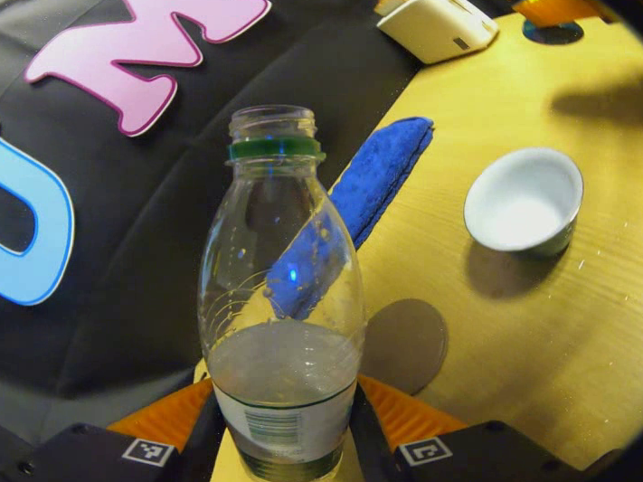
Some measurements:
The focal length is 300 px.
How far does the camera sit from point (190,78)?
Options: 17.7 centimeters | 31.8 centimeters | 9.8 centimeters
31.8 centimeters
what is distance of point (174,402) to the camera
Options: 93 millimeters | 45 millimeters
93 millimeters
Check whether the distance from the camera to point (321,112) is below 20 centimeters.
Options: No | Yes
No
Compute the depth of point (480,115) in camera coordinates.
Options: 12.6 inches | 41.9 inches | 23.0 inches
12.6 inches
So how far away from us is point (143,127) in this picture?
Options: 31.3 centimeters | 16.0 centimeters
31.3 centimeters
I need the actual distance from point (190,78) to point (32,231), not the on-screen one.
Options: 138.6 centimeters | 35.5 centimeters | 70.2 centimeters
35.5 centimeters
